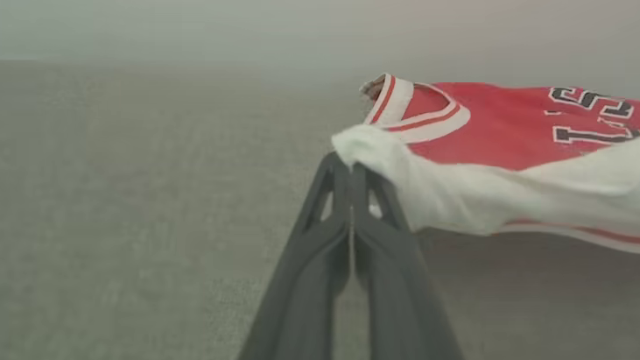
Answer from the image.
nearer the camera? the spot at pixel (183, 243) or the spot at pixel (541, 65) spot at pixel (183, 243)
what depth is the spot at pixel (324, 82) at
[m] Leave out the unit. 0.489
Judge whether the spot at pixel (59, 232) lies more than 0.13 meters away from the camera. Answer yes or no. Yes.
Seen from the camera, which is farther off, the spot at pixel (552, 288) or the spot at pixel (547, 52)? spot at pixel (547, 52)
